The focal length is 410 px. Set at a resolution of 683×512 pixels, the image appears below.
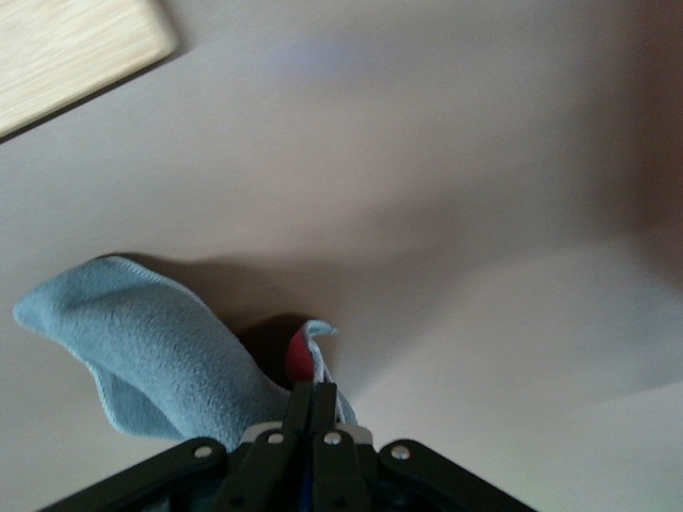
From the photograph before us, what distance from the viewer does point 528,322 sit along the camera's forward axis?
0.272 metres

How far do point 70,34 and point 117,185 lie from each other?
7.2cm

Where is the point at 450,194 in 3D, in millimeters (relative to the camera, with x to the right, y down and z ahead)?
(59, -35, 227)

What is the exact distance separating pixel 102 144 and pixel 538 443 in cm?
37.1

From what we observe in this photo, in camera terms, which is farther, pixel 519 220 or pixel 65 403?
pixel 65 403

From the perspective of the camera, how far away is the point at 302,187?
0.730ft

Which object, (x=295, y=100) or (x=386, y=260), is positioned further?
(x=386, y=260)

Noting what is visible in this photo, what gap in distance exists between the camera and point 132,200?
222 millimetres

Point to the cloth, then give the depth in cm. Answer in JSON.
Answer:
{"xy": [151, 353], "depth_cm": 20.7}

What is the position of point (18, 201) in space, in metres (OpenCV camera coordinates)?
(-0.175, -0.031, 0.220)

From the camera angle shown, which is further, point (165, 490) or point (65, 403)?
point (65, 403)

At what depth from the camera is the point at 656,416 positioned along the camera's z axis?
32.2 centimetres

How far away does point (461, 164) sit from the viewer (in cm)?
21.9

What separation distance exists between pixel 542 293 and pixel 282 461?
21.2cm

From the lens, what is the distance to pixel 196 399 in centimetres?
19.4

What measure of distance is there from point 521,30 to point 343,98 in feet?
0.288

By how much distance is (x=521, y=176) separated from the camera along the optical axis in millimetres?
224

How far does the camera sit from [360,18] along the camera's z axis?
185mm
